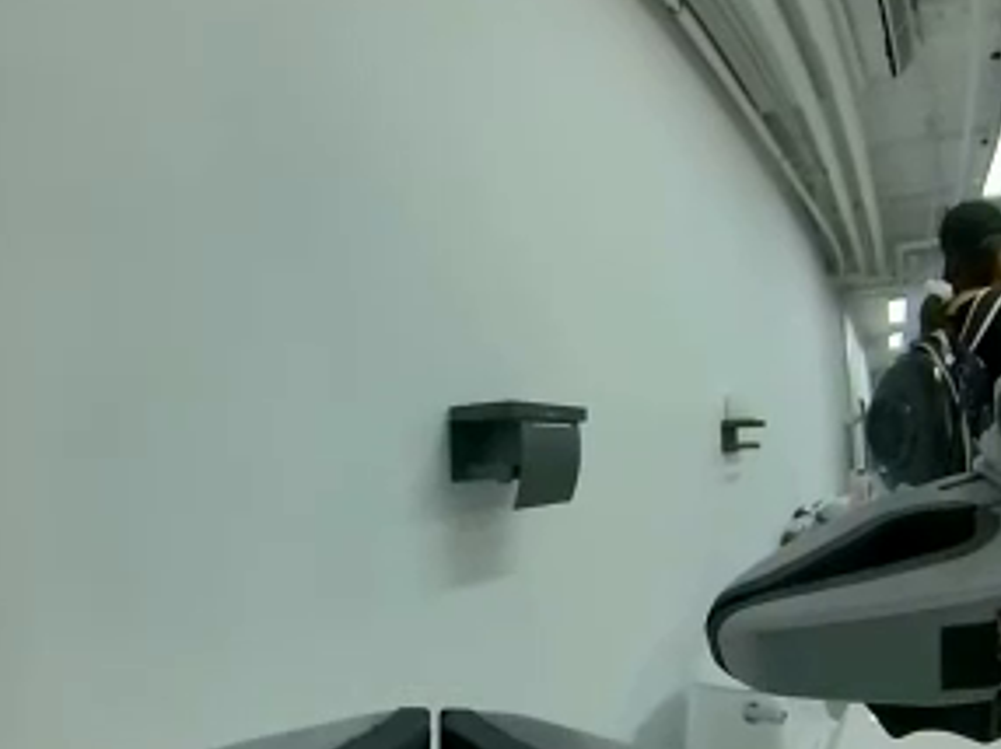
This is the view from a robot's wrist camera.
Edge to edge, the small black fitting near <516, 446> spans 10.1cm.
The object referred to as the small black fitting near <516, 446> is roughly 17.2cm long.
